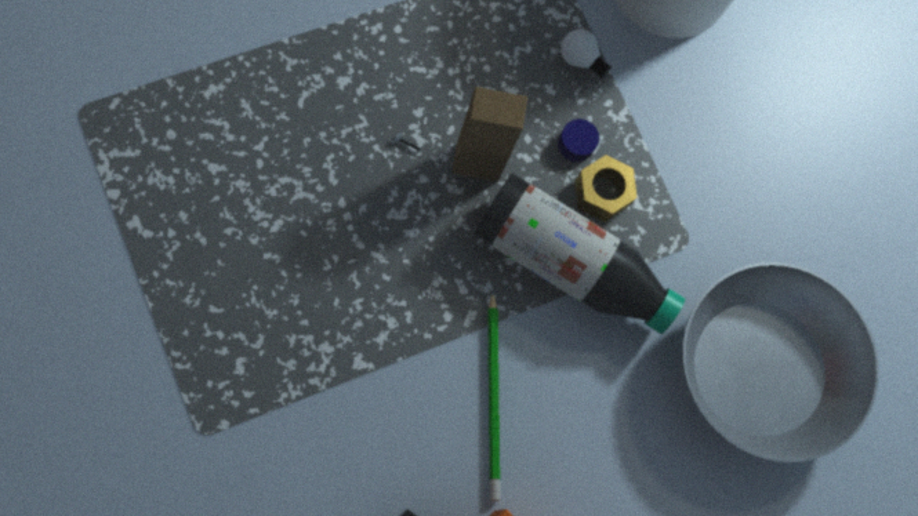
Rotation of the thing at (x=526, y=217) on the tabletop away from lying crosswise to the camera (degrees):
31°
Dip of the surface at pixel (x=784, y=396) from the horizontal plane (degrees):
0°
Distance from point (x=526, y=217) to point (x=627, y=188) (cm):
9 centimetres
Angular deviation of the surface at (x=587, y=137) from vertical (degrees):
90°
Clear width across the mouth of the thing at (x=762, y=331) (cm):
13 centimetres
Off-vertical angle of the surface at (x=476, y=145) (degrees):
0°
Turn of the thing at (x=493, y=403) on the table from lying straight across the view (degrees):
90°
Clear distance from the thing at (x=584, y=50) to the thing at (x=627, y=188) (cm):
6 centimetres
